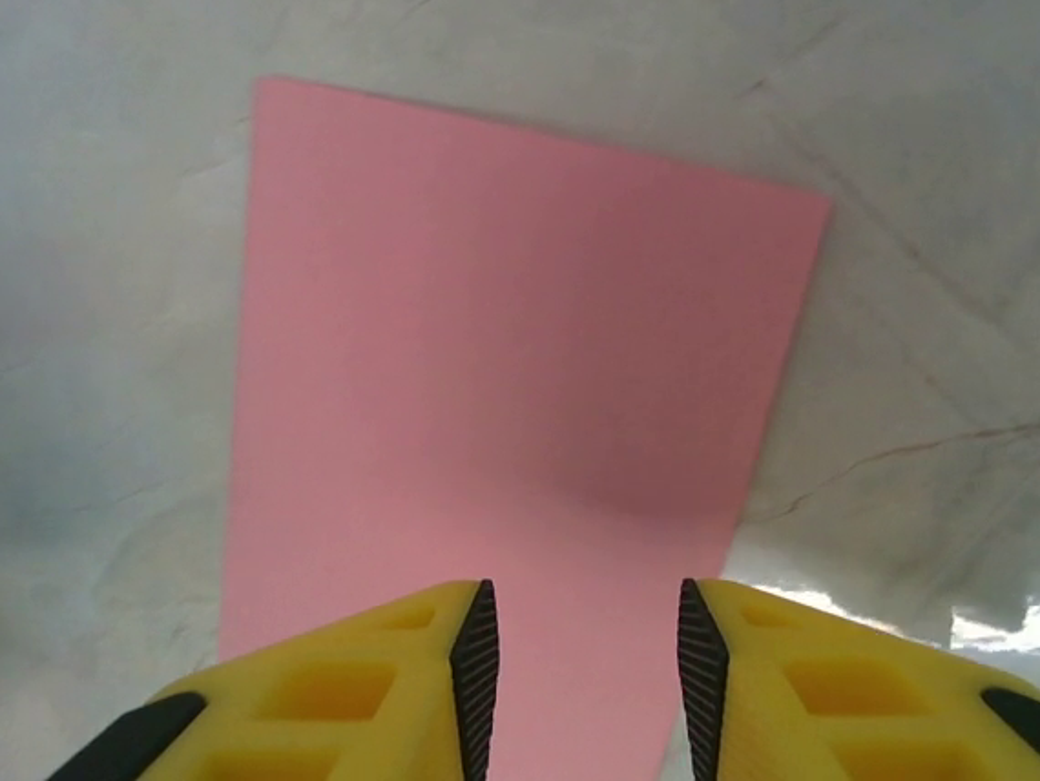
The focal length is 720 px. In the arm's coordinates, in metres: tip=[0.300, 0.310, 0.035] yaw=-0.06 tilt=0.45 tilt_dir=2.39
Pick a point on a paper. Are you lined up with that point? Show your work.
Paper: at (511, 362)
Spot straight below the gripper: (636, 543)
Error right in the picture ≈ -0.021 m
Error up in the picture ≈ 0.028 m
Picture right, in the arm's axes = (cos(yaw), sin(yaw)) = (cos(-0.06), sin(-0.06)) = (0.998, -0.060)
Picture up, in the arm's axes = (-sin(yaw), cos(yaw)) = (0.060, 0.998)
Move = error right * picture right + error up * picture up = -0.021 * (0.998, -0.060) + 0.028 * (0.060, 0.998) = (-0.019, 0.029) m
New position = tip + move = (0.300, 0.310) + (-0.019, 0.029) = (0.281, 0.339) m
Length of the move = sqrt((-0.019)^2 + 0.029^2) = 0.035 m
Lined up (within 0.02 m)? 0.035 >= 0.02, so no
